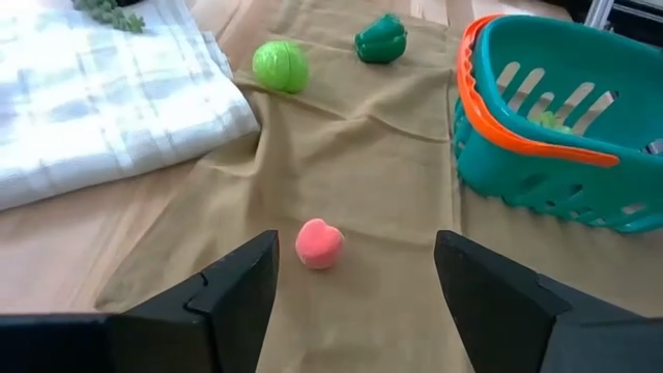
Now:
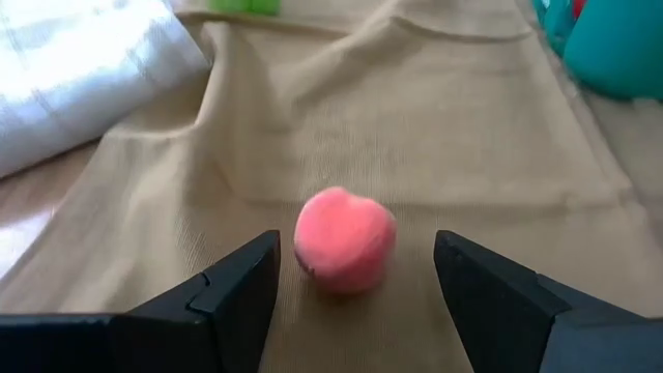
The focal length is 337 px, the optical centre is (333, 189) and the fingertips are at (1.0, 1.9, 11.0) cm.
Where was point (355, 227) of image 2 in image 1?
[325, 239]
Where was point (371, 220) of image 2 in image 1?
[333, 237]
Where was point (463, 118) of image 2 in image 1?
[395, 188]
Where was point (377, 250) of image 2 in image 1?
[333, 250]
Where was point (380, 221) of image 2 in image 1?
[337, 238]
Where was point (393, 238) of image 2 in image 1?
[341, 246]
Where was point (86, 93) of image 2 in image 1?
[193, 137]
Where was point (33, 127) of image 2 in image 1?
[162, 151]
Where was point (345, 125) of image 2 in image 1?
[330, 180]
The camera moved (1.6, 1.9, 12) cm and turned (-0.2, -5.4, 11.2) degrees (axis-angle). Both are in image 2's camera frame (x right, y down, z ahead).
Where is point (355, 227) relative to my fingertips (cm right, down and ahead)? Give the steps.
In image 1: (325, 239)
Lens distortion: small, but the point shifts too little to triangulate reliably
Estimated depth ≈ 9.8 cm
Right of the camera = (x − centre x) × depth / focal length = (355 − 333) × 9.8 / 337 = 0.6 cm
Down from the camera = (y − centre y) × depth / focal length = (227 − 189) × 9.8 / 337 = 1.1 cm
Offset = (right, down, depth) − fingertips = (0.6, 1.1, 9.8) − (1.0, 1.9, 11.0) = (-0.4, -0.8, -1.2) cm
Between the fingers? maybe
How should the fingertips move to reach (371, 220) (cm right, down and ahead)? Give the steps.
In image 1: (333, 237)
Lens distortion: small
Without the rotation = (333, 237) rotated by (0.2, 5.4, -11.2) degrees = (374, 232)
Shift in y = 232 − 220 = 12 px
Pixels from centre = 232 − 189 = 43 px
Depth = (focal length × move down − pixels from centre × move ahead) / shift = (337 × 1.9 − 43 × 12) / 12 = (640.3 − 516) / 12 = 124.3 / 12 = 10.4 cm
Right of the camera = (x − centre x) × depth / focal length = (371 − 333) × 10.4 / 337 = 1.2 cm
Down from the camera = (y − centre y) × depth / focal length = (220 − 189) × 10.4 / 337 = 1.0 cm
Offset = (right, down, depth) − fingertips = (1.2, 1.0, 10.4) − (1.0, 1.9, 11.0) = (0.2, -0.9, -0.6) cm
Between the fingers? maybe
